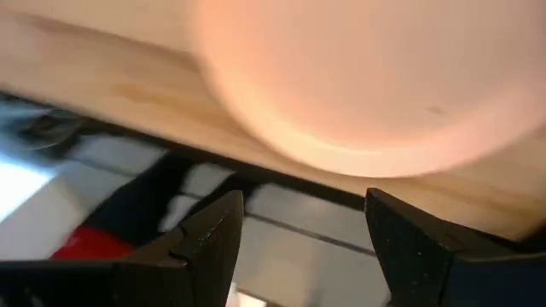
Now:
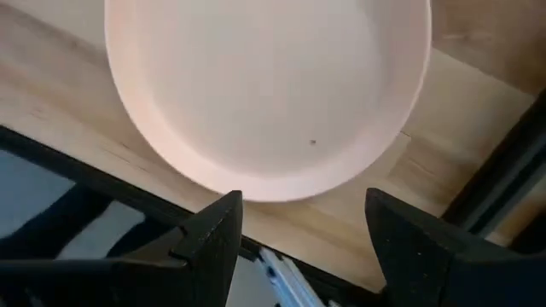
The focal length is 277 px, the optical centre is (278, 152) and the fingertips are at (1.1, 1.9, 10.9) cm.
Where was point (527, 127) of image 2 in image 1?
out of view
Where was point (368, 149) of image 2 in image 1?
[505, 117]
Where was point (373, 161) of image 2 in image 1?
[523, 130]
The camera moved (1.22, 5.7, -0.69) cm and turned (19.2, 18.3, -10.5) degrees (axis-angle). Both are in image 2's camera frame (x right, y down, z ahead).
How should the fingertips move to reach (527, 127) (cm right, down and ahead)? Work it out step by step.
Match in image 1: out of view, so can't triangulate
Depth by eye ≈ 16.5 cm
Right of the camera ≈ 15.0 cm
Down from the camera ≈ -1.5 cm
Offset = (right, down, depth) - fingertips = (15.0, -1.5, 16.5) - (1.1, 1.9, 10.9) = (13.9, -3.4, 5.6) cm
Between the fingers? no
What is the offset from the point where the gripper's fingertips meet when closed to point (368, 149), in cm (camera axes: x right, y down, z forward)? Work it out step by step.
Match in image 1: (505, 117)
Lens distortion: small
With the camera's turn undone = (505, 117) rotated by (-19.2, -18.3, 10.5) degrees = (384, 238)
Shift in y = 238 - 149 = 89 px
Pixels from centre = 238 - 152 = 86 px
Depth = (focal length × move down - pixels from centre × move ahead) / shift = (277 × 5.7 - 86 × (-0.69)) / 89 = (1578.9 - (-59.34)) / 89 = 1638.24 / 89 = 18.4 cm
Right of the camera = (x - centre x) × depth / focal length = (368 - 278) × 18.4 / 277 = 6.0 cm
Down from the camera = (y - centre y) × depth / focal length = (149 - 152) × 18.4 / 277 = -0.2 cm
Offset = (right, down, depth) - fingertips = (6.0, -0.2, 18.4) - (1.1, 1.9, 10.9) = (4.9, -2.1, 7.5) cm
Between the fingers? no
